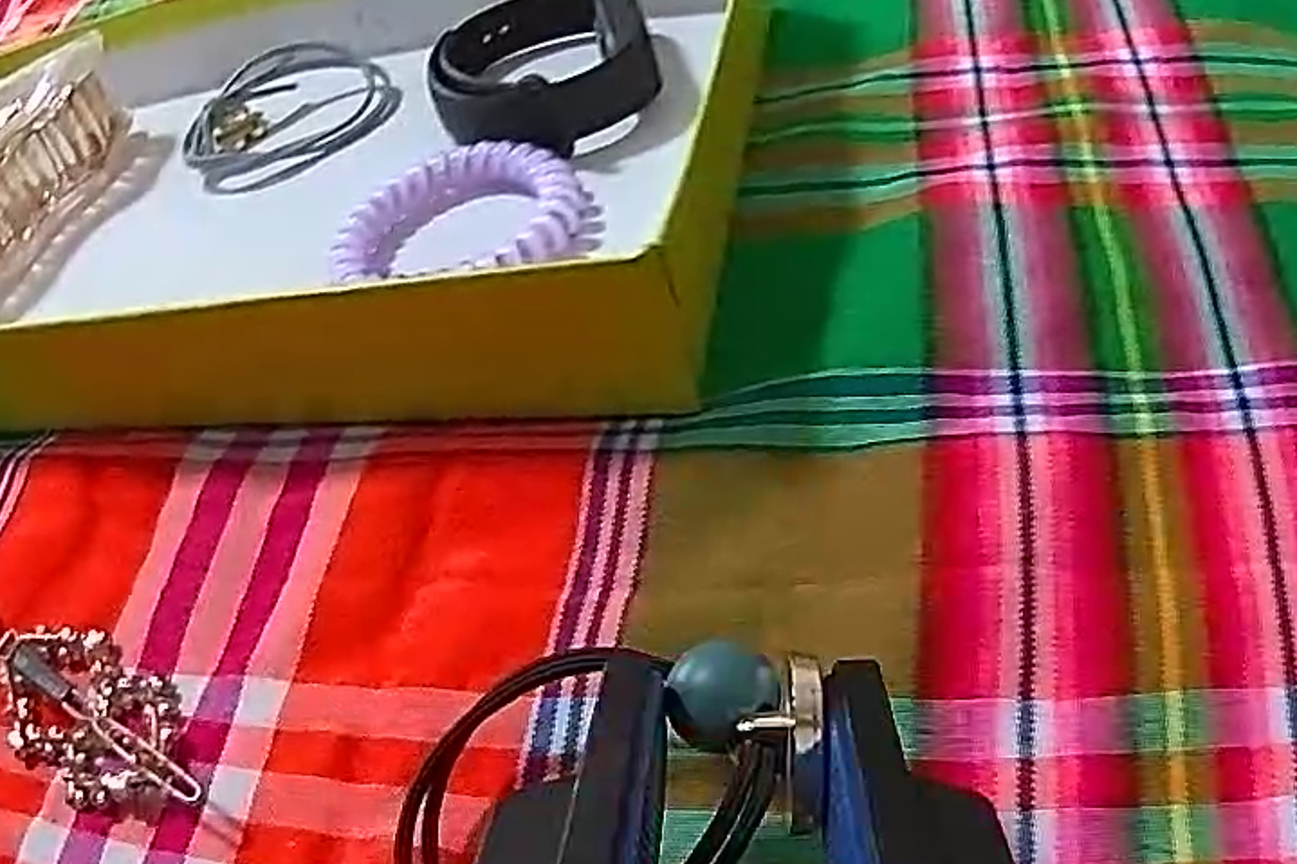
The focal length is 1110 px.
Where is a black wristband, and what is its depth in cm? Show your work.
Location: (603, 11)
Edges: (437, 110), (650, 39)
Size in pixels = √((650 − 437)² + (110 − 39)²) = 225 px
Actual size ≈ 5.1 cm
Distance = focal length × actual size ÷ size in pixels = 1110 × 5.1 ÷ 225 = 25.2 cm
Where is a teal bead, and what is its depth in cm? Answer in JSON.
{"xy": [722, 679], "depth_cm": 12.2}
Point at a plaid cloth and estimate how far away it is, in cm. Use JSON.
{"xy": [1153, 394], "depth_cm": 17.1}
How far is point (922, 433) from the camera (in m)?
0.173
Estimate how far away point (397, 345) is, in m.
0.177
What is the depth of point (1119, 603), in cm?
14.8
